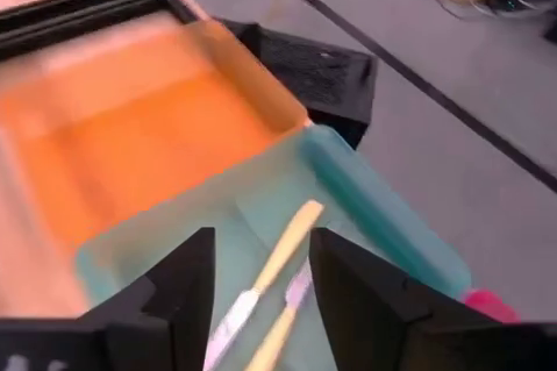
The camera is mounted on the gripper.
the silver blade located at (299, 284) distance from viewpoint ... 33.8 centimetres.
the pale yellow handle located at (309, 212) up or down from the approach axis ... Down.
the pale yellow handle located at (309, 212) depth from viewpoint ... 37.1 centimetres.
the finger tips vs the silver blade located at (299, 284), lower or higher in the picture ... Higher.
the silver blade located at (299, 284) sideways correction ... Right: 5.3 centimetres.
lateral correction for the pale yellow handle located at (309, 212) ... Right: 6.9 centimetres.
